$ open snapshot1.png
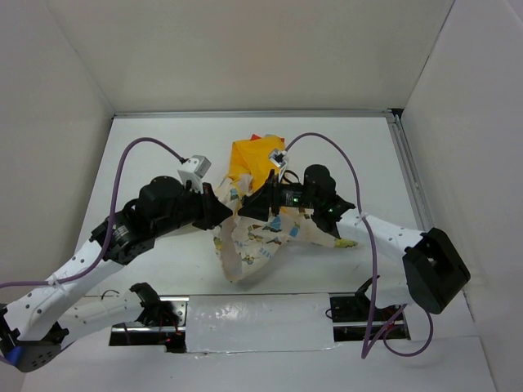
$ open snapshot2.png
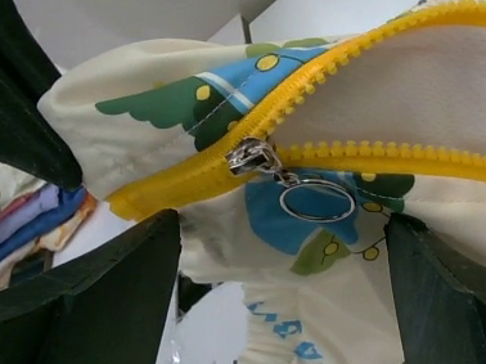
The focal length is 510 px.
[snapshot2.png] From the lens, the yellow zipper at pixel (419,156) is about 13.0 centimetres away.
